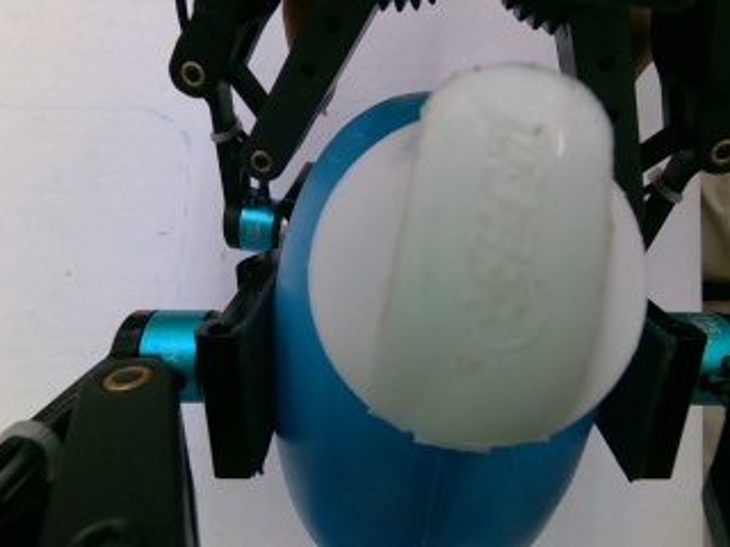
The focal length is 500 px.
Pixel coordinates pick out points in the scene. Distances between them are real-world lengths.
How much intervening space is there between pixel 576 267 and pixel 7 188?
1.147 ft

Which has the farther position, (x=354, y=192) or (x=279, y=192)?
(x=279, y=192)

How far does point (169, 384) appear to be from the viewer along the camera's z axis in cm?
7.5

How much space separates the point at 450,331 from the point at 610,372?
26 mm

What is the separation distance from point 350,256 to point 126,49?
1.025ft

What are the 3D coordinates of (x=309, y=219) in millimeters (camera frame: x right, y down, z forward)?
(-10, -10, 91)

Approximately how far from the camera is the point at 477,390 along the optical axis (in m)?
0.07

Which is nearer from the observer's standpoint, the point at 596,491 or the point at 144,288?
the point at 596,491

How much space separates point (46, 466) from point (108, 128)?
28.6 cm

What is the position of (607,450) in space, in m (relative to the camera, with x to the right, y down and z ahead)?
(0.135, 0.098, 0.268)

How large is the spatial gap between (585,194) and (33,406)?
1.082 ft

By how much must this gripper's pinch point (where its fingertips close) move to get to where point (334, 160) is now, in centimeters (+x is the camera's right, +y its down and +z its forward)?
(-2.0, -2.8, -2.2)

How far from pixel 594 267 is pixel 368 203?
0.03 metres

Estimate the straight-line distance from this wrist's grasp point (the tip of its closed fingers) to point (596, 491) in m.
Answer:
0.22

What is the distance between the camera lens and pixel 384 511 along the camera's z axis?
89mm

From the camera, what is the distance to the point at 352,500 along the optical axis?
90 mm

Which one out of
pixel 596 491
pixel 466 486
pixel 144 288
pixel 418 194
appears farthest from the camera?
pixel 144 288

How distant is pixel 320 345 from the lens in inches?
3.46

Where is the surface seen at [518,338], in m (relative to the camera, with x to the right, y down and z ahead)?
(0.020, 0.008, 0.064)

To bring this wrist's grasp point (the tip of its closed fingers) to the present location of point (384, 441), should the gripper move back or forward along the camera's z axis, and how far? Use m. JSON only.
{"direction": "back", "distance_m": 0.029}

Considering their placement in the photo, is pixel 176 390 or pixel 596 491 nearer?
pixel 176 390

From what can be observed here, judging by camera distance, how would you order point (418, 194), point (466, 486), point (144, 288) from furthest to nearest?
point (144, 288), point (466, 486), point (418, 194)

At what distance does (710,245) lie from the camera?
1.348ft

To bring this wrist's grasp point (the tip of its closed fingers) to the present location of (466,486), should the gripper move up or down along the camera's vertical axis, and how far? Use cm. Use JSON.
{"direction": "down", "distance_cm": 2.9}

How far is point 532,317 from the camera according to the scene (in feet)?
0.20

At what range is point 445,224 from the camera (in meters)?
0.06

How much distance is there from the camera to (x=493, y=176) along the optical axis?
0.06 meters
